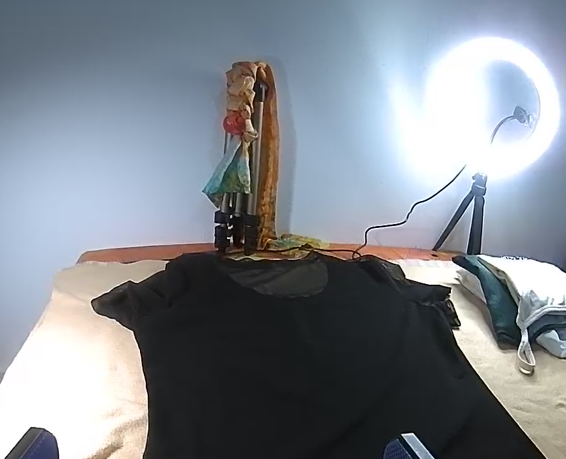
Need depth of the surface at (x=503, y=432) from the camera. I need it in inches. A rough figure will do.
Approx. 12 inches.
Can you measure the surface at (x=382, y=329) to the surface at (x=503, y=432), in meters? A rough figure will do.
Approx. 0.20 meters.
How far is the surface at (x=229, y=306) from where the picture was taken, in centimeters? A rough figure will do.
Approx. 48 centimeters.
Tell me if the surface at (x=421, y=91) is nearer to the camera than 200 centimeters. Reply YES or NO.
YES.
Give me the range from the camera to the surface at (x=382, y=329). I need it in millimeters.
Approx. 465 millimeters.
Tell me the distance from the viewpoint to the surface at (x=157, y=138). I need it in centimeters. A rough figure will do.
Approx. 62 centimeters.
